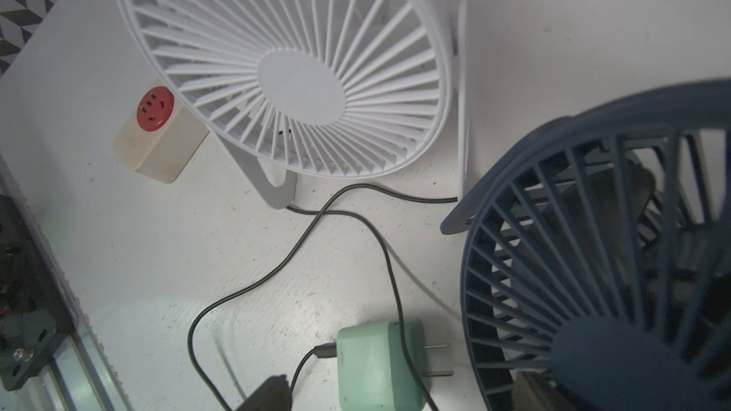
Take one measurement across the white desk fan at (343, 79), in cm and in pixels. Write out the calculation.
Real size ≈ 12.4 cm
Opposite edges: (161, 79), (455, 79)
Apparent size = 455 − 161 = 294 px
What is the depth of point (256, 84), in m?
0.127
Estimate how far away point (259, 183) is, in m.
0.181
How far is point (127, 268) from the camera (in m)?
0.235
